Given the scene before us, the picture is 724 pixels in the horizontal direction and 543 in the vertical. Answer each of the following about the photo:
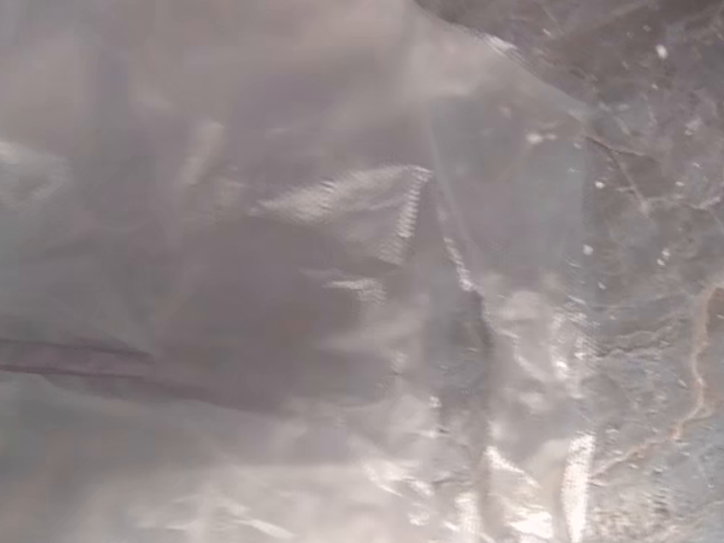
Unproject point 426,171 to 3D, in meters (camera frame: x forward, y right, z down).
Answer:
(0.229, 0.025, -0.037)

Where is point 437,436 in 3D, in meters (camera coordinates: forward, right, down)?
(0.220, 0.029, 0.060)

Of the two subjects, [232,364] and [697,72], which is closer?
[232,364]

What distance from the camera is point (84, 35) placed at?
0.743 ft

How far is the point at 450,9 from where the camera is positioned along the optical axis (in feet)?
0.773

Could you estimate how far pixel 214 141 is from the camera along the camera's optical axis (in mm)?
225

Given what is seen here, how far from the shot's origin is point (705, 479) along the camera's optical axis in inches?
8.84

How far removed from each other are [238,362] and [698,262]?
186mm

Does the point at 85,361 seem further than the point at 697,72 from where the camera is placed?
No

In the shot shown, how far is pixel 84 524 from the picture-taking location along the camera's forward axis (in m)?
0.210

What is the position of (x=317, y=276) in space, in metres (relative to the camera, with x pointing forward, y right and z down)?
(0.223, -0.017, 0.002)

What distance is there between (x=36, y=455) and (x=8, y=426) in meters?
0.015

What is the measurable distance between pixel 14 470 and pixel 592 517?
222 mm

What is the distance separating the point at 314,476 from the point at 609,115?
7.03 inches

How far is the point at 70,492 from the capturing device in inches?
8.29

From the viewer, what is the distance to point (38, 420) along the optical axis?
21.2cm

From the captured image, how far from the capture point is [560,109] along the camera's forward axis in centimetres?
23.5

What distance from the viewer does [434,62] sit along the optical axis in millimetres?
233

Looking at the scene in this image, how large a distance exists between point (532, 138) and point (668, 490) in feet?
0.461

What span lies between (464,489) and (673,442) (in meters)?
0.085
